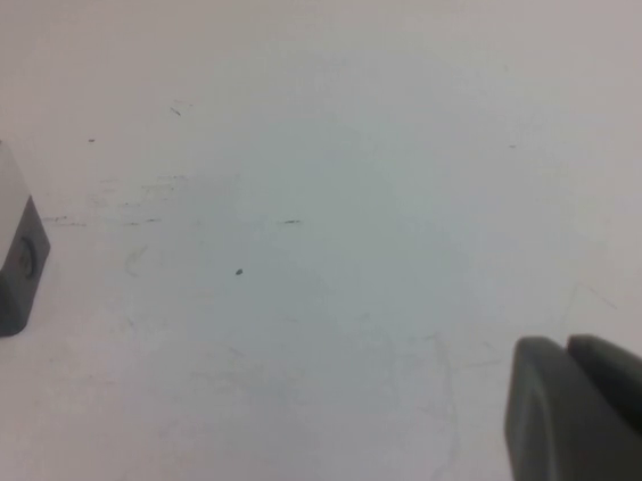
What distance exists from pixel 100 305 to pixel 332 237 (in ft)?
0.398

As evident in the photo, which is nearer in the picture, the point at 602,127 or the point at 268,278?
the point at 268,278

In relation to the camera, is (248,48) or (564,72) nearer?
(564,72)

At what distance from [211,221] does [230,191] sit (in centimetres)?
2.8

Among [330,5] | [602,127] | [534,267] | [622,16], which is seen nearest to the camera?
[534,267]

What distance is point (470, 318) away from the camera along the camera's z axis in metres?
0.307

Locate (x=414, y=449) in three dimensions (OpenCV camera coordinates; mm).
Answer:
(35, 78, 257)

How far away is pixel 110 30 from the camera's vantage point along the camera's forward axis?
60.4 centimetres

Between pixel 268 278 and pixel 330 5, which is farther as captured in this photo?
pixel 330 5

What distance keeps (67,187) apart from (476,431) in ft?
0.925

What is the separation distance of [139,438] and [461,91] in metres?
0.315

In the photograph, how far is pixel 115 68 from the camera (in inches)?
21.33

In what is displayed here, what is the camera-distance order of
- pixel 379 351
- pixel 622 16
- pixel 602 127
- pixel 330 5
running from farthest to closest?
1. pixel 330 5
2. pixel 622 16
3. pixel 602 127
4. pixel 379 351

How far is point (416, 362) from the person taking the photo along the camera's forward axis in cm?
29.0

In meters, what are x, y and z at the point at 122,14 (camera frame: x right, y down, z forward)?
(-0.180, -0.206, 0.628)

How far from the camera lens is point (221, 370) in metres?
0.294

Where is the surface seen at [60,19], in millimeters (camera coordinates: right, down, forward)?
(-237, -202, 629)

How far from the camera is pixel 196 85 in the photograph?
0.508m

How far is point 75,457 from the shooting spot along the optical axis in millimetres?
265

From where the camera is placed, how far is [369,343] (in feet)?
0.983

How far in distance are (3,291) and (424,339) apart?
18.7cm

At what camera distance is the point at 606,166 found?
0.388 m

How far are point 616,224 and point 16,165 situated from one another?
0.980 feet
